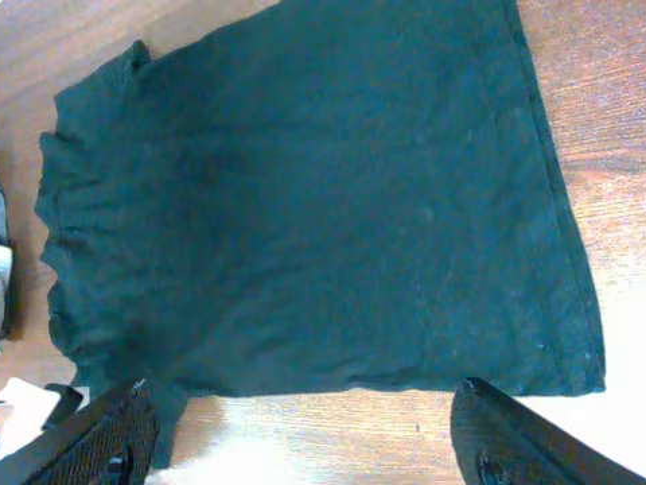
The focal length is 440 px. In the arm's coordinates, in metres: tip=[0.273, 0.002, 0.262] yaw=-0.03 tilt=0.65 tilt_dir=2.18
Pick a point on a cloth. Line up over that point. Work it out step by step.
Cloth: at (303, 210)
Spot straight below the gripper: (449, 312)
Error right in the image ≈ -0.125 m
Error up in the image ≈ 0.087 m
Image right, in the arm's axes = (cos(yaw), sin(yaw)) = (cos(-0.03), sin(-0.03)) = (1.000, -0.030)
Image up, in the arm's axes = (-sin(yaw), cos(yaw)) = (0.030, 1.000)
Move = error right × image right + error up × image up = -0.125 × (1.000, -0.030) + 0.087 × (0.030, 1.000) = (-0.122, 0.091) m
Target = tip + move = (0.273, 0.002) + (-0.122, 0.091) = (0.151, 0.093) m
Length of the move = √((-0.122)² + 0.091²) = 0.152 m
Lined up to begin with (within 0.02 m)? 0.152 ≥ 0.02, so no
